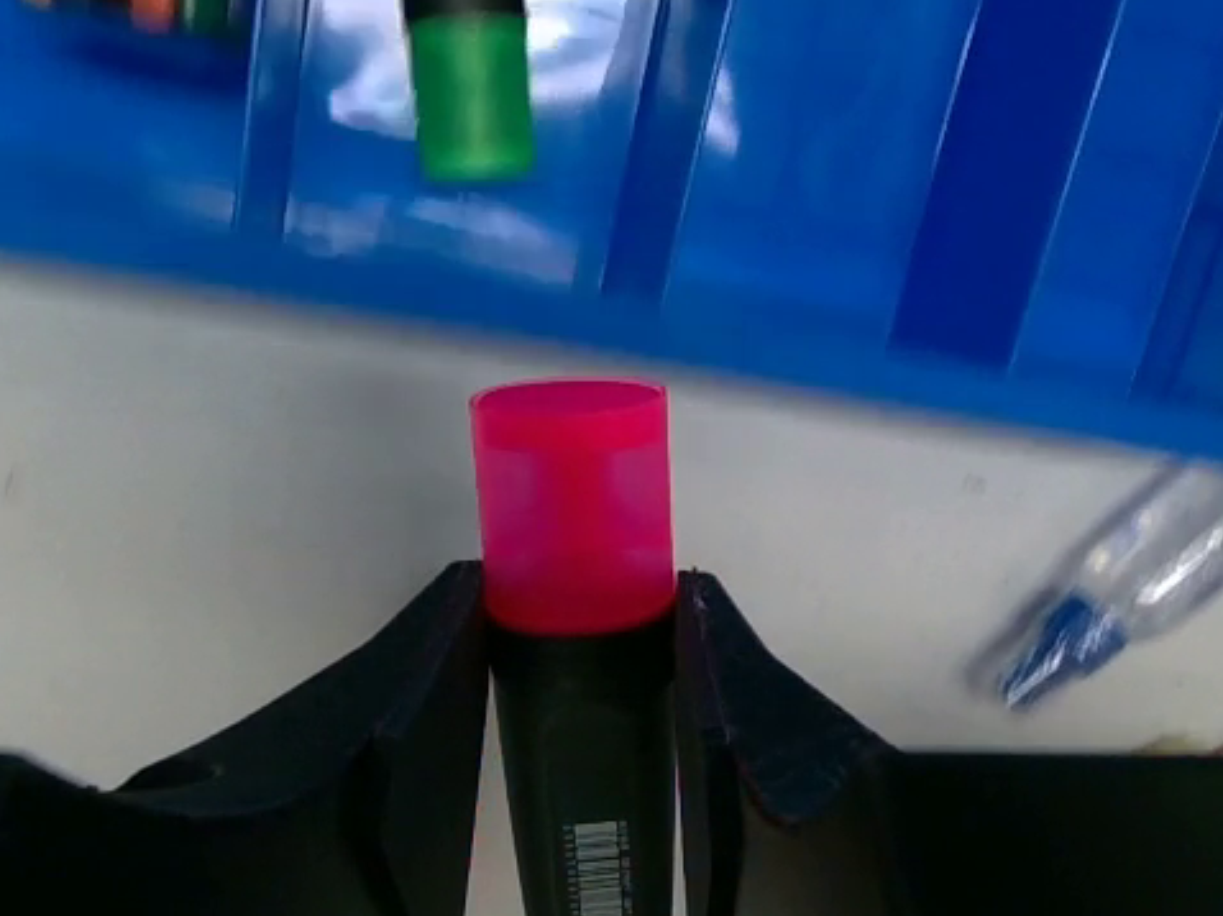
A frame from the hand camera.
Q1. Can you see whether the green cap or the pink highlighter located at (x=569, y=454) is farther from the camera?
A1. green cap

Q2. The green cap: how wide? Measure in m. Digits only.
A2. 0.025

